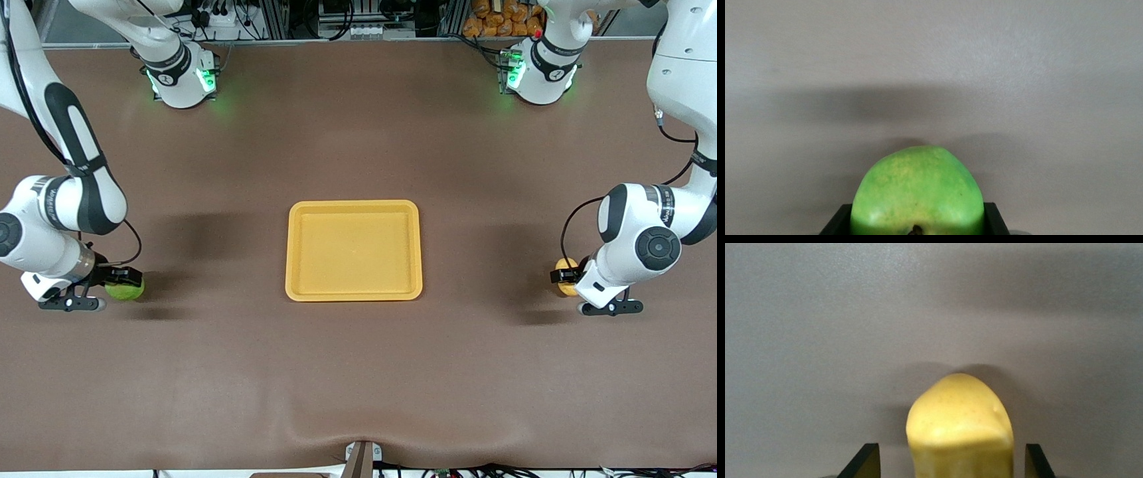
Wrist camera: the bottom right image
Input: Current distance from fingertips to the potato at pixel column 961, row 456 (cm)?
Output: The potato at pixel column 961, row 456 is 4.7 centimetres away.
